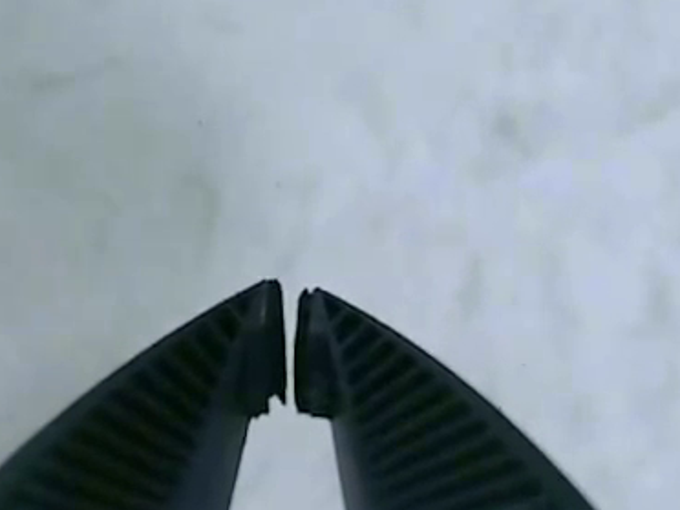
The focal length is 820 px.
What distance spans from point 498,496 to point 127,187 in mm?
107

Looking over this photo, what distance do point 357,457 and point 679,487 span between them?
3.88 inches

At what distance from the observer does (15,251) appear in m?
0.169

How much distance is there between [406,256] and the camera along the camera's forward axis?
16.9 centimetres

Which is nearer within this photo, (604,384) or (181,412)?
(181,412)

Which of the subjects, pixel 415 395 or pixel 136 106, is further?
pixel 136 106

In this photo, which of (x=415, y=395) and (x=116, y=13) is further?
(x=116, y=13)

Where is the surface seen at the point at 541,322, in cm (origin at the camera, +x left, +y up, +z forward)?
(-4.1, -1.4, 16.9)

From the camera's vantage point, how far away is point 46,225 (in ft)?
0.553

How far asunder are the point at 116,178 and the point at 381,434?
0.304 ft

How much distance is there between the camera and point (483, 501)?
0.089 m

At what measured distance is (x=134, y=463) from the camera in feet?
0.309

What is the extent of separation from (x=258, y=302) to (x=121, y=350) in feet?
0.179

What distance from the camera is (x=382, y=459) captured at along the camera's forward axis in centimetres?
9.7

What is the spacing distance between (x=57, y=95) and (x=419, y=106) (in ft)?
0.246

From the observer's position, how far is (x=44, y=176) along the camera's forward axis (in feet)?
0.552

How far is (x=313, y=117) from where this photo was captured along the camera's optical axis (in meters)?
0.168

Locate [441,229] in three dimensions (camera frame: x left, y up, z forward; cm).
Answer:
(-2.1, 0.5, 16.9)

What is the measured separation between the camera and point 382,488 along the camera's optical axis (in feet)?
0.304

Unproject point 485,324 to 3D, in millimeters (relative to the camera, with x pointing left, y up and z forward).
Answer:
(-29, -14, 169)

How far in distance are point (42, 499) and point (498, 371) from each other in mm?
102
